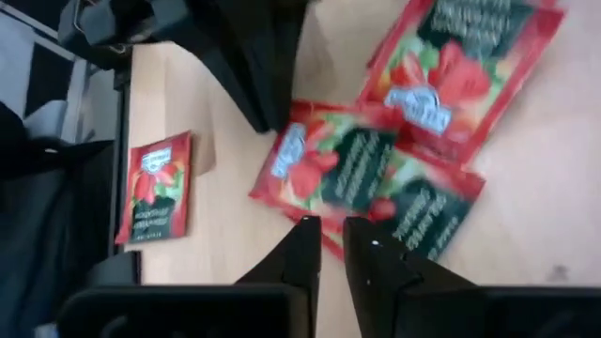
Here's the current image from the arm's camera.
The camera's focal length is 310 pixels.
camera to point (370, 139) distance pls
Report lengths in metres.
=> That's 0.147 metres.
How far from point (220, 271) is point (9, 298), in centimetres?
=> Roughly 56.9 centimetres in a straight line.
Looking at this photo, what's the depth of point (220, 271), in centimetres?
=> Maybe 17.7 centimetres.
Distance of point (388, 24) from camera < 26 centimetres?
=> yes
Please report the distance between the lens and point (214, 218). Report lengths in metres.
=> Estimated at 0.191 metres.
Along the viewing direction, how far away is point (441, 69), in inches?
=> 5.6 inches, roughly.
